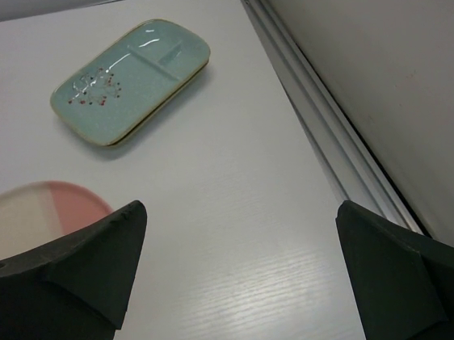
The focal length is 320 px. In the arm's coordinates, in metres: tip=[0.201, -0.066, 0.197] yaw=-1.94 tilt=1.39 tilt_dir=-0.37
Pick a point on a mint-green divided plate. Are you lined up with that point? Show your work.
Mint-green divided plate: pixel (105, 101)
Going straight down, the gripper lands at: (246, 289)
Error right in the picture ≈ -0.190 m
Error up in the picture ≈ 0.242 m
Picture right, in the arm's axes = (cos(yaw), sin(yaw)) = (cos(-1.94), sin(-1.94)) = (-0.361, -0.933)
Picture up, in the arm's axes = (-sin(yaw), cos(yaw)) = (0.933, -0.361)
Move = error right * picture right + error up * picture up = -0.190 * (-0.361, -0.933) + 0.242 * (0.933, -0.361) = (0.294, 0.090) m
New position = tip + move = (0.201, -0.066) + (0.294, 0.090) = (0.495, 0.024) m
Distance to move = sqrt(0.294^2 + 0.090^2) = 0.307 m
Lined up (within 0.02 m)? 0.307 >= 0.02, so no
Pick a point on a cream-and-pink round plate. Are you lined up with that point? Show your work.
Cream-and-pink round plate: pixel (29, 216)
Going straight down, the gripper lands at: (246, 289)
Error right in the picture ≈ -0.247 m
Error up in the picture ≈ 0.078 m
Picture right, in the arm's axes = (cos(yaw), sin(yaw)) = (cos(-1.94), sin(-1.94)) = (-0.361, -0.933)
Picture up, in the arm's axes = (-sin(yaw), cos(yaw)) = (0.933, -0.361)
Move = error right * picture right + error up * picture up = -0.247 * (-0.361, -0.933) + 0.078 * (0.933, -0.361) = (0.162, 0.202) m
New position = tip + move = (0.201, -0.066) + (0.162, 0.202) = (0.363, 0.136) m
Distance to move = sqrt(0.162^2 + 0.202^2) = 0.259 m
Lined up (within 0.02 m)? 0.259 >= 0.02, so no
